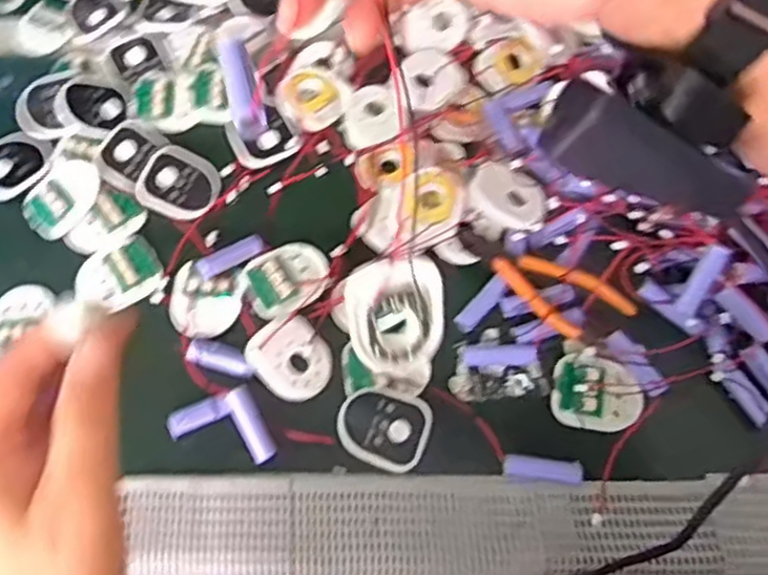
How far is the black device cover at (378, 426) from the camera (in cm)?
48.3
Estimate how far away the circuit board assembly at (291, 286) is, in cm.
53.3
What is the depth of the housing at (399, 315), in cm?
36.6
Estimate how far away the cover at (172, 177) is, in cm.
56.3
